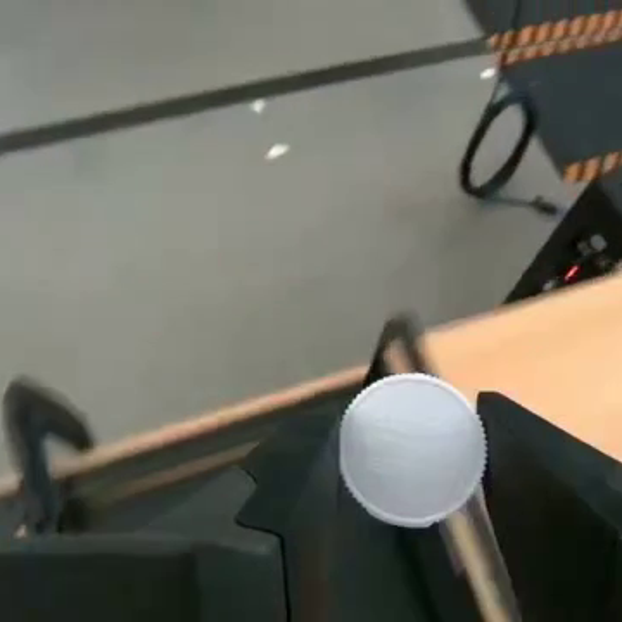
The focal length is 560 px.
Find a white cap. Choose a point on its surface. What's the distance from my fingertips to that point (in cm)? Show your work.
Where the fingertips would meet: at (412, 414), depth: about 11.0 cm
White cap: at (412, 425), depth: about 9.5 cm
Forward = object depth - fingertip depth = 9.5 - 11.0 = -1.5 cm
Right of the fingertips: about -0.1 cm
Down from the fingertips: about -0.1 cm
Distance = sqrt(forward^2 + right^2 + down^2) = sqrt((-1.5)^2 + (-0.1)^2 + (-0.1)^2) = 1.5 cm
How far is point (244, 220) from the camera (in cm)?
141.6
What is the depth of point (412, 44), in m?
1.67
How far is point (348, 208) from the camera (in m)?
1.45
